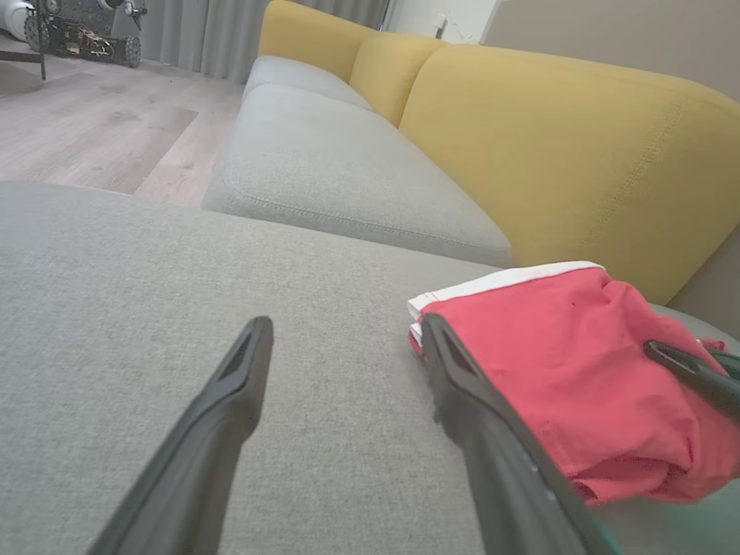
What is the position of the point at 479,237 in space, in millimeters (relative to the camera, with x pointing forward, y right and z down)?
(685, 192, -70)

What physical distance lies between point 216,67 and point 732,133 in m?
3.544

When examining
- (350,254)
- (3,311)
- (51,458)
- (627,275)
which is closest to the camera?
(51,458)

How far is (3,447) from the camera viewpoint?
0.144m

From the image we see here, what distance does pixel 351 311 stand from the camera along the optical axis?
0.978ft

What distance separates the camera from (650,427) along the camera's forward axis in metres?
0.203

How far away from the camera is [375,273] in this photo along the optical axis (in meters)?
0.370

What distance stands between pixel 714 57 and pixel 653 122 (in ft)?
1.364

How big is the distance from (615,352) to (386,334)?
147 mm

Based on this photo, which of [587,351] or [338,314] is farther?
[338,314]

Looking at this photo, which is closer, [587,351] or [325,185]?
[587,351]

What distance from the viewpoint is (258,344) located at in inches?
3.61

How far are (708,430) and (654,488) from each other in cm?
4.9

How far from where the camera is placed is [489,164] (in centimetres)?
92.2

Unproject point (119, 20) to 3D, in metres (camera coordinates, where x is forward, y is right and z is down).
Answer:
(2.499, -1.733, -1.794)

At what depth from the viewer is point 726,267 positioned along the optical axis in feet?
2.357

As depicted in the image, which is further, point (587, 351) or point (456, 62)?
point (456, 62)

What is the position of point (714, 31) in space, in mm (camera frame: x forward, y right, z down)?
(810, 724, -519)

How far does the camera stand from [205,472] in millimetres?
61

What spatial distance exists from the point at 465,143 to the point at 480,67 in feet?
0.734

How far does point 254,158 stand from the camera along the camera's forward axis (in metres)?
0.639

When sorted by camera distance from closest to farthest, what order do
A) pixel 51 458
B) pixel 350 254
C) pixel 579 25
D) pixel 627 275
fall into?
pixel 51 458
pixel 350 254
pixel 627 275
pixel 579 25

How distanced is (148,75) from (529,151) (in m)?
2.760
